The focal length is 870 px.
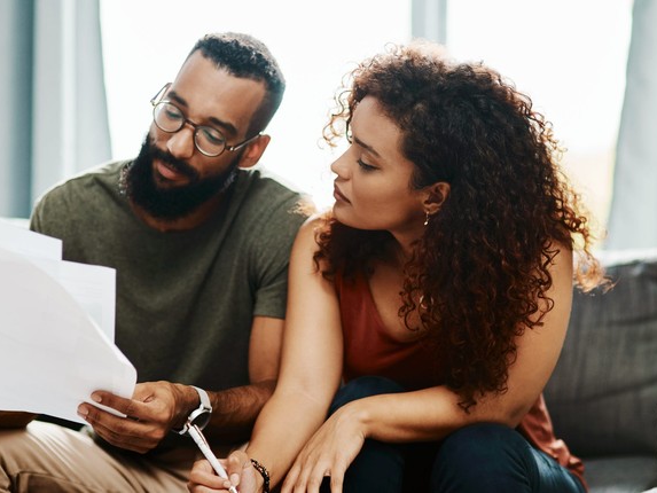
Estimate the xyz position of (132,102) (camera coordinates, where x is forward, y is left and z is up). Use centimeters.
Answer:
(258, 59, 43)

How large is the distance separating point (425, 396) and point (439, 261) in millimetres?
210

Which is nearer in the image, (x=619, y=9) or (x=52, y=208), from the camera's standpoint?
(x=52, y=208)

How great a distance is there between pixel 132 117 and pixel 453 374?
1.57 meters

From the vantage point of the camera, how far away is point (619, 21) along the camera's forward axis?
2.35 m

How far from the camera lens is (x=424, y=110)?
135 centimetres

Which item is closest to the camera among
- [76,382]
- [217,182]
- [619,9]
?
[76,382]

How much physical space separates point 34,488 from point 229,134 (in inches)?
27.7

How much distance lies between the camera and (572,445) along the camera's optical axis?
1870 millimetres

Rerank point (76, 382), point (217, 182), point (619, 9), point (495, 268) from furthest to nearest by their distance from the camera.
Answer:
point (619, 9) > point (217, 182) > point (495, 268) > point (76, 382)

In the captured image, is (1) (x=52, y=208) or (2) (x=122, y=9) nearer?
(1) (x=52, y=208)

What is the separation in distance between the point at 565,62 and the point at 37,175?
1.53m

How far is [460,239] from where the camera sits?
4.46ft

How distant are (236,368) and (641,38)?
137 centimetres

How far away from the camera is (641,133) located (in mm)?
2251

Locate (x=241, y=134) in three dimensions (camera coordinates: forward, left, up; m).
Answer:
(1.62, 0.16, 0.21)

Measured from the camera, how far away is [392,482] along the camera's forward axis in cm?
127

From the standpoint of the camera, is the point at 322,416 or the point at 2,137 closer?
the point at 322,416

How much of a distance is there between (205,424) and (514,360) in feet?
1.65

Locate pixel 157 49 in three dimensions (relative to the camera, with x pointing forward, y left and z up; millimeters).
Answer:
(2598, 515, 594)

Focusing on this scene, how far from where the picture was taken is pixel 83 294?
1.17 meters

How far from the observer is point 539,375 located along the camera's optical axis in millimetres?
1390

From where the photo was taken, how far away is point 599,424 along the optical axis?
1852 millimetres
